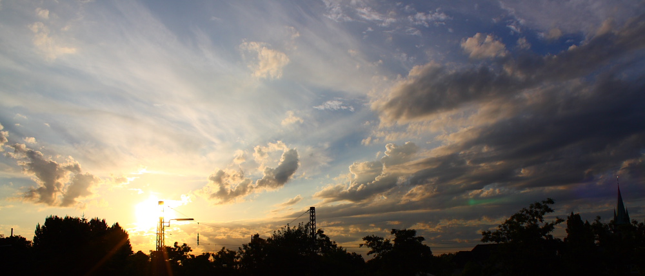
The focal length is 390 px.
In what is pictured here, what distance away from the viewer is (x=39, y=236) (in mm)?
76625

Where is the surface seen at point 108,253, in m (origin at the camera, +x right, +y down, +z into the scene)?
(-40.71, 22.04, 74.69)

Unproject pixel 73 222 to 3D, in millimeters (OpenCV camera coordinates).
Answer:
(-46550, 15758, 73438)

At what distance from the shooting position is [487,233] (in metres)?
36.8

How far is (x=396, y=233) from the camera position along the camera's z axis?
46.7 meters

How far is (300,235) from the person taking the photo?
78812 mm

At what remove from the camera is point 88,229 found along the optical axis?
7681cm

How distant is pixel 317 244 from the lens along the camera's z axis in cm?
7662

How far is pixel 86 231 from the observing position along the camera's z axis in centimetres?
7450

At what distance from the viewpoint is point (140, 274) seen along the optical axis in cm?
7950

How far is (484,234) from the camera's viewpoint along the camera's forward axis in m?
36.9

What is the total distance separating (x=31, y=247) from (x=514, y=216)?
84.4 m

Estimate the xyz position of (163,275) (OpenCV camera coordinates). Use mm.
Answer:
(-16061, 13911, 39625)

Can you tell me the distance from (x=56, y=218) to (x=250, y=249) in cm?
3993
